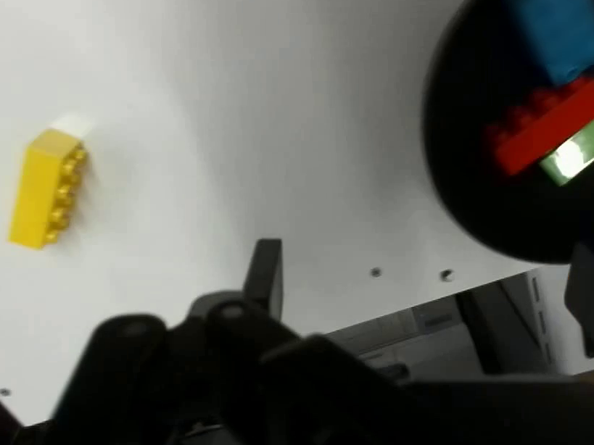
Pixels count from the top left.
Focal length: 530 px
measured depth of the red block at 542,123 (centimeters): 28.5
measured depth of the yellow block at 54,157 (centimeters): 28.6
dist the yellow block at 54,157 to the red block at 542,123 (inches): 10.3
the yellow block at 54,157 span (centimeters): 6.9
